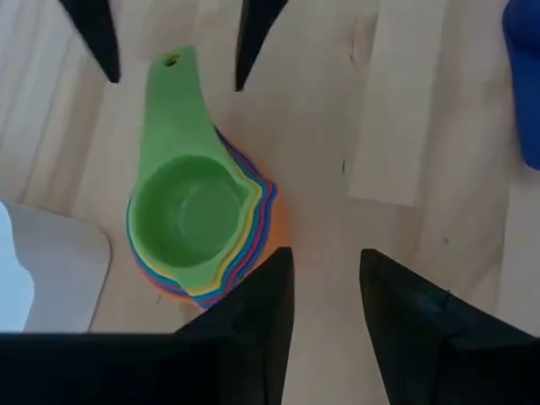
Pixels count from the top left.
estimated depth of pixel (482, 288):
7.5 in.
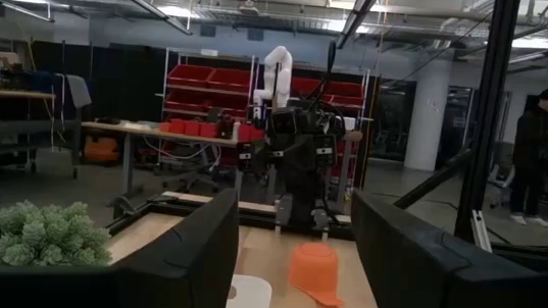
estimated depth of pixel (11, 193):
119.4 in.
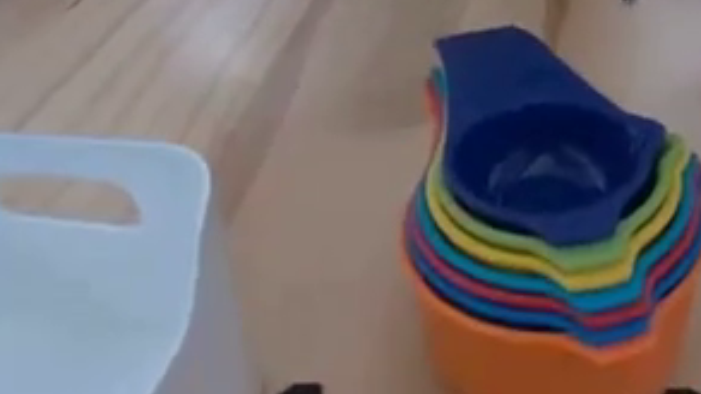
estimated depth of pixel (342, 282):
10.9 in.
